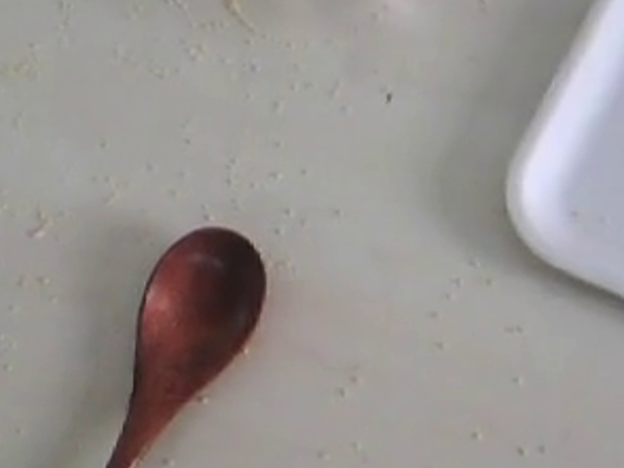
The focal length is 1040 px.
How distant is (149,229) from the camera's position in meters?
0.380

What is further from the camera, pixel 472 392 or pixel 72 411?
pixel 72 411

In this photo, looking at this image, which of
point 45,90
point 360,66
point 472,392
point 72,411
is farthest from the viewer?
point 45,90

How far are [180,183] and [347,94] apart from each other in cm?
6.8

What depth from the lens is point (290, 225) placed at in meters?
0.367

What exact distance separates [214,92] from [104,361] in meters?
0.108

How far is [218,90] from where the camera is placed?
39.7cm

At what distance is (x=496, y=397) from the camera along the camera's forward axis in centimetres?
32.4

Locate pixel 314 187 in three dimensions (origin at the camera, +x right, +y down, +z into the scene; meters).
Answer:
(0.001, -0.016, 0.371)

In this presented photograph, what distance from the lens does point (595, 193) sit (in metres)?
0.342

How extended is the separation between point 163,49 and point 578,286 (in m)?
0.184

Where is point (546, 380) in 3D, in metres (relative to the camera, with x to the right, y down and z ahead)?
(0.074, 0.046, 0.322)

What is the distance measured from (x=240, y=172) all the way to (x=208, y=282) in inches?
1.94

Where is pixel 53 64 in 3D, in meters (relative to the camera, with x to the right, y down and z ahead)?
(-0.098, -0.065, 0.420)

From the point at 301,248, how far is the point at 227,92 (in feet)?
0.238

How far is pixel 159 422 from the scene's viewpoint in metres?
0.338

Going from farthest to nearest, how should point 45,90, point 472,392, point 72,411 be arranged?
point 45,90, point 72,411, point 472,392

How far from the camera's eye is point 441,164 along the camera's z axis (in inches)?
14.27

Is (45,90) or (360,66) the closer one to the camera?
(360,66)

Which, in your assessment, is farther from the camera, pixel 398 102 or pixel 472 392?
pixel 398 102

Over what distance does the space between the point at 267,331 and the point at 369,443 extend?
5.3 cm

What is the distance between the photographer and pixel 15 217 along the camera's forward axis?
395 mm

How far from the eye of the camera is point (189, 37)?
41.0cm
